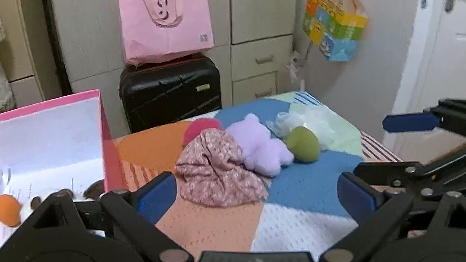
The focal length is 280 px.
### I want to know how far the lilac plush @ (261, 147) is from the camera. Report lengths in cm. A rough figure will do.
about 36 centimetres

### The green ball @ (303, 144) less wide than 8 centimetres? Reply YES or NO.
YES

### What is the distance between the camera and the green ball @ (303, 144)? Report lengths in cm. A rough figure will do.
about 36 centimetres

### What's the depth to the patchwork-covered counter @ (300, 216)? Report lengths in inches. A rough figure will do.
about 12 inches

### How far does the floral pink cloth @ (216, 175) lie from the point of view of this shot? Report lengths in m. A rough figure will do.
about 0.32 metres

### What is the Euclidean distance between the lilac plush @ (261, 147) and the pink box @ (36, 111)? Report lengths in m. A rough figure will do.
about 0.31 metres

